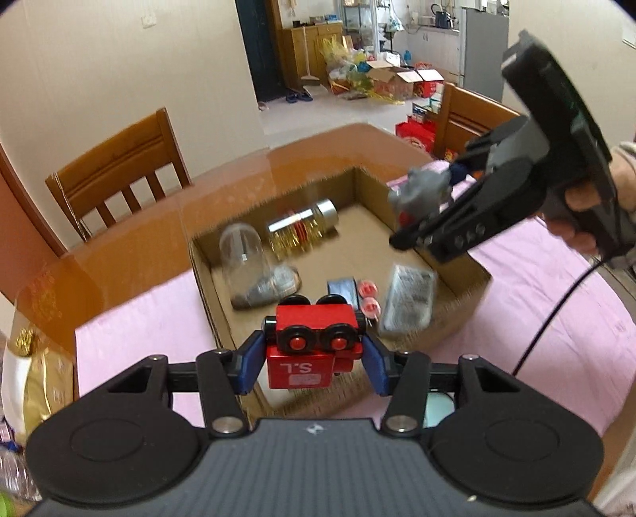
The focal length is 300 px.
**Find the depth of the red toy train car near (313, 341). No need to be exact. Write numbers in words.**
Thirteen centimetres

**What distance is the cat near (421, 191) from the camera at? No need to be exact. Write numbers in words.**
Twenty centimetres

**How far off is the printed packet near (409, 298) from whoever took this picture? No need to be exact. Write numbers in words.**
Thirty centimetres

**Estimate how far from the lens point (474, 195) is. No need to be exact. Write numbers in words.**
Sixteen centimetres

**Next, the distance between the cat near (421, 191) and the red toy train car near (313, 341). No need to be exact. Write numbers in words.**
Fourteen centimetres

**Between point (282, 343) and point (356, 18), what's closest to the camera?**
Point (282, 343)

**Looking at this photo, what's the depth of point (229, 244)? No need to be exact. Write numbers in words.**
Thirty-five centimetres

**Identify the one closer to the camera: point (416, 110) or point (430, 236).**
Point (430, 236)

